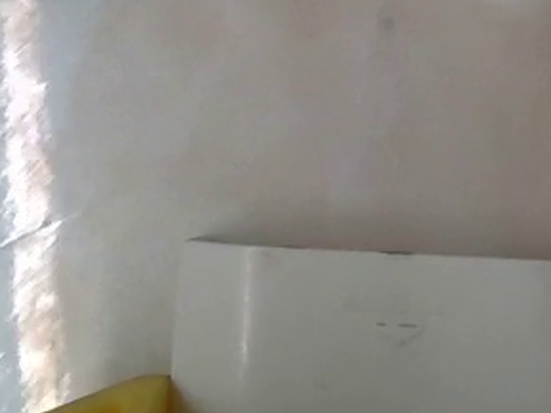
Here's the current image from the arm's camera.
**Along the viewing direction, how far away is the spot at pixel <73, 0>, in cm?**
10.5 centimeters

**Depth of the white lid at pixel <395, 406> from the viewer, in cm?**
8.6 centimeters

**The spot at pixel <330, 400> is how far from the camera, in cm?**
8.7 centimeters

